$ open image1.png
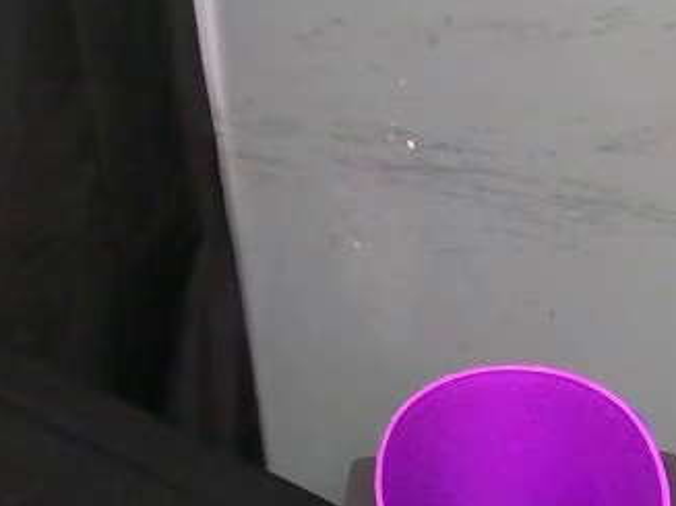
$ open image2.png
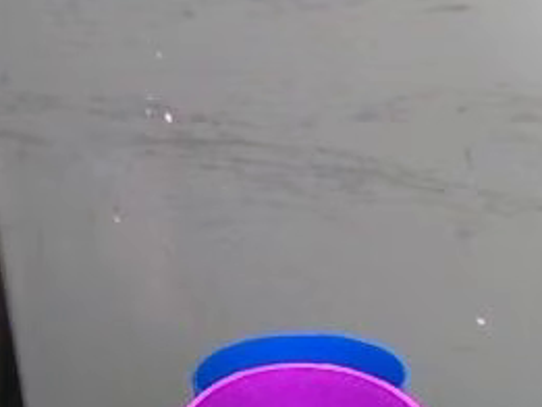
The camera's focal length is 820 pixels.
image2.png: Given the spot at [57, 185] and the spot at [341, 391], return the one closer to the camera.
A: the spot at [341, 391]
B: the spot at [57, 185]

A

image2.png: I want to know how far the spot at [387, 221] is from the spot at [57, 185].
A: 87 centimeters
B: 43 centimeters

B

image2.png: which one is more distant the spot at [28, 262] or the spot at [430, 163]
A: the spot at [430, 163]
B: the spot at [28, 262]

B

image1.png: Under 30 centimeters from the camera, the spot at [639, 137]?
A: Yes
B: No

B

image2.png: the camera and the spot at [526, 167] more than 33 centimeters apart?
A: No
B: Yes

B

